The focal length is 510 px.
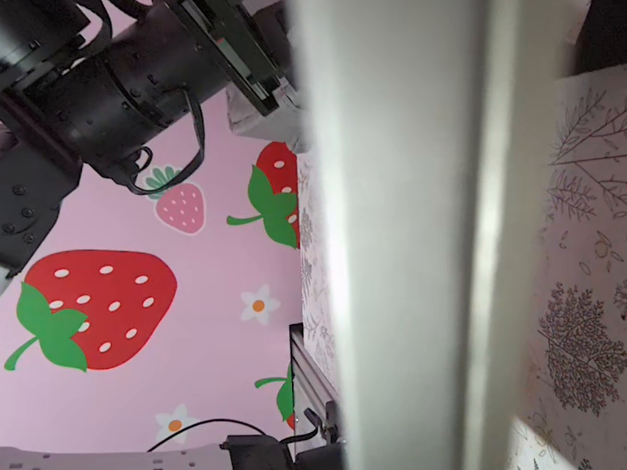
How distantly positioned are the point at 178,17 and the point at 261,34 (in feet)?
0.146

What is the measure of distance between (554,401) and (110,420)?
2.374 feet

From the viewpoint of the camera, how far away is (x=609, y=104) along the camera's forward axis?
208 millimetres

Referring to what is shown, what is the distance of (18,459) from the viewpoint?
0.441 meters

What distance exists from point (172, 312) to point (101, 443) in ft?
0.678

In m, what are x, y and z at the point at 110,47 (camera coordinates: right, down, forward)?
(-0.111, -0.100, 0.331)

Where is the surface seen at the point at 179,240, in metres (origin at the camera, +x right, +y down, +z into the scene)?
(-0.183, 0.010, 0.798)

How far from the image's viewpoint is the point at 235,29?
31.3 centimetres

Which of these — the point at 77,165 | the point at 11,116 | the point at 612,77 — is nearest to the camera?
the point at 612,77

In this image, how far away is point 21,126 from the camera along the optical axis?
323 mm

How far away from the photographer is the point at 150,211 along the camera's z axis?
0.782 m

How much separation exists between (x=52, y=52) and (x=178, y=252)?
1.662 ft

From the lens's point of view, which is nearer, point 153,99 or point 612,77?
point 612,77

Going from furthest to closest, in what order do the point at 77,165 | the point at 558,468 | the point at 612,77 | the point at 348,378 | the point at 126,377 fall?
the point at 126,377 > the point at 77,165 > the point at 558,468 > the point at 612,77 > the point at 348,378

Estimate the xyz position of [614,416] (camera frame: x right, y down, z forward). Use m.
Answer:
(0.142, 0.081, 0.212)

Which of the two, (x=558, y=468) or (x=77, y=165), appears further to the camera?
(x=77, y=165)

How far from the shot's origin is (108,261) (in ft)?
2.552

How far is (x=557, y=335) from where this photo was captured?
248mm

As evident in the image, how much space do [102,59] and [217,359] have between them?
587 mm

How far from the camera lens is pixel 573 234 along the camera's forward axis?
23.2cm

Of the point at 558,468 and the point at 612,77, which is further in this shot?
the point at 558,468

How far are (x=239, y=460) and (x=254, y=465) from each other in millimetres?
15

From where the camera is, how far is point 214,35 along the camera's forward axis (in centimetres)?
31.5
